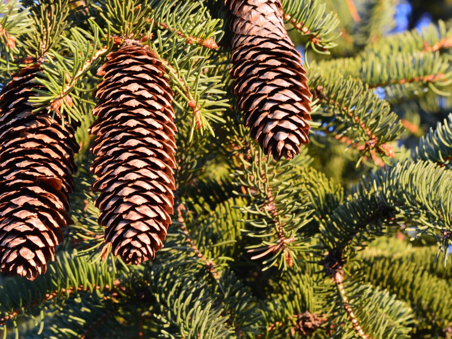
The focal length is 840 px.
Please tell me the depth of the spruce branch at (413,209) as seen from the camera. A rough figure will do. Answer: Approximately 45cm.
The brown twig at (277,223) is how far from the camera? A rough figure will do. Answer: It's about 47cm away.
